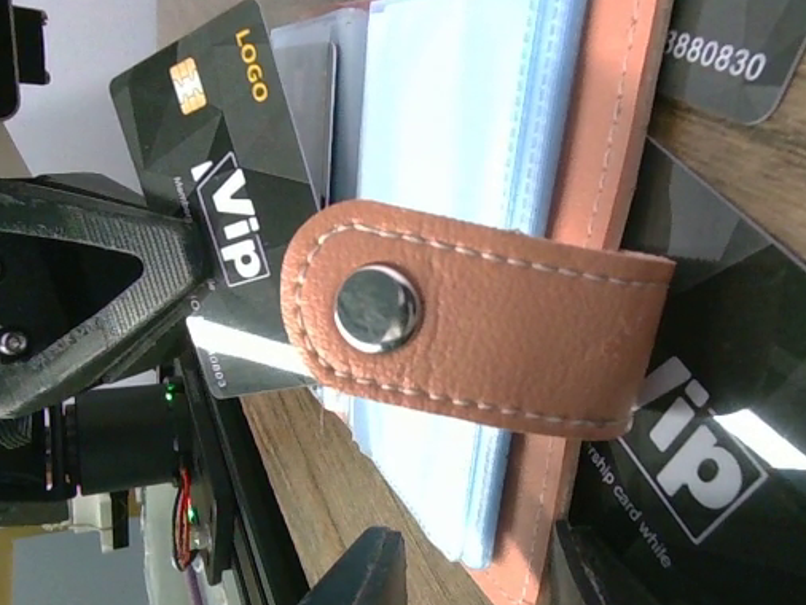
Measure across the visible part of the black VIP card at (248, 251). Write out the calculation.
Real size ≈ 8.4 cm
Edges: (182, 39), (290, 385)
Apparent size = √((290 - 182)² + (385 - 39)²) = 362 px
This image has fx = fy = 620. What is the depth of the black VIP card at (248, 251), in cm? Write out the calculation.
Distance from the camera = focal length × real size / apparent size = 620 × 8.4 / 362 = 14.4 cm
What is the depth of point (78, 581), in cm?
344.1
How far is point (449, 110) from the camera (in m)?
0.10
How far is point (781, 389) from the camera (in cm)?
6.7
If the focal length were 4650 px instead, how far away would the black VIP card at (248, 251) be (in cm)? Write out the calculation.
Distance from the camera = focal length × real size / apparent size = 4650 × 8.4 / 362 = 107.9 cm
